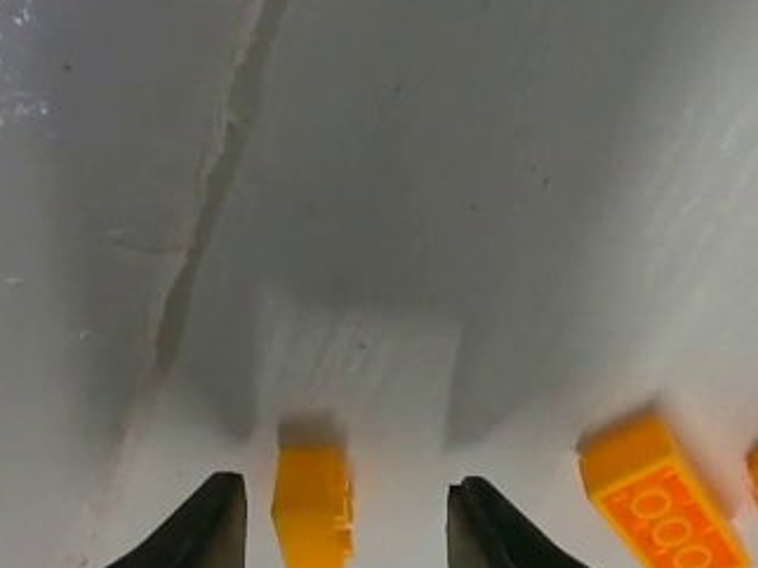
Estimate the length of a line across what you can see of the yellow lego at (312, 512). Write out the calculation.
Real span: about 1.3 cm
Edges: (271, 512), (351, 512)
Span in pixels = 351 - 271 = 80 px
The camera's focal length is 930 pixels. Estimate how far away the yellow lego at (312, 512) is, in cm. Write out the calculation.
Distance from the camera = focal length * real span / span in pixels = 930 * 1.3 / 80 = 15.1 cm
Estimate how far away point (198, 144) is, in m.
0.122
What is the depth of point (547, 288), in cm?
13.7
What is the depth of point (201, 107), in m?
0.118
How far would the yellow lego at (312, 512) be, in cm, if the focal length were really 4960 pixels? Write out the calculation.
Distance from the camera = focal length * real span / span in pixels = 4960 * 1.3 / 80 = 80.6 cm
